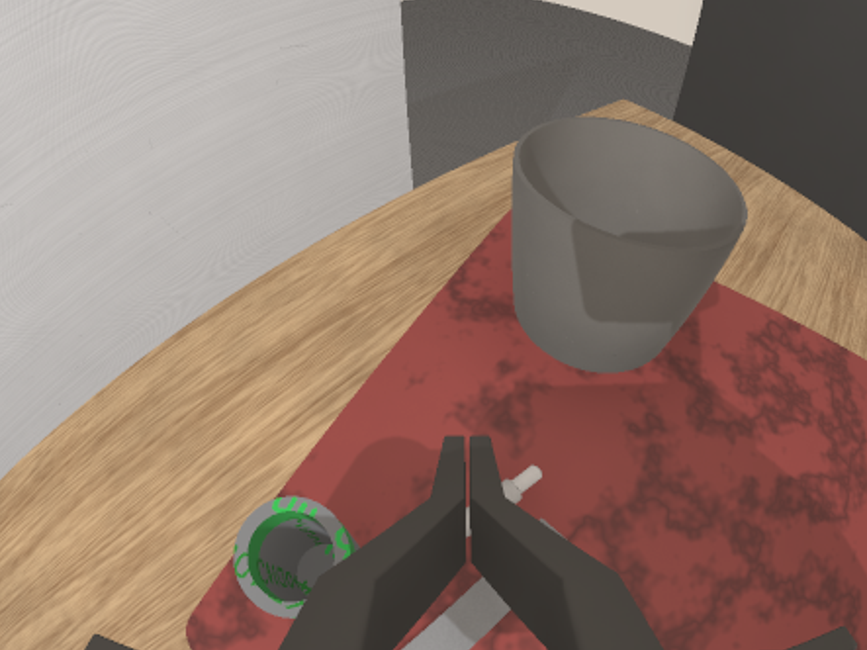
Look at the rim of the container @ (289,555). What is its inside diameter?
24 millimetres
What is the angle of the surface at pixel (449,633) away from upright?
90°
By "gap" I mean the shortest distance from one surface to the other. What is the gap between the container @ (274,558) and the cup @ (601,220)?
97 millimetres
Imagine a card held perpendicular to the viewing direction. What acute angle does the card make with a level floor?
39°
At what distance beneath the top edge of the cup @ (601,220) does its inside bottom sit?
63 millimetres
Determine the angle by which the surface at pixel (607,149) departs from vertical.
3°
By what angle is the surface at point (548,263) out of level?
86°
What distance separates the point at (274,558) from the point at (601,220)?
194 millimetres
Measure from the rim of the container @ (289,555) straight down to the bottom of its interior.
34 millimetres
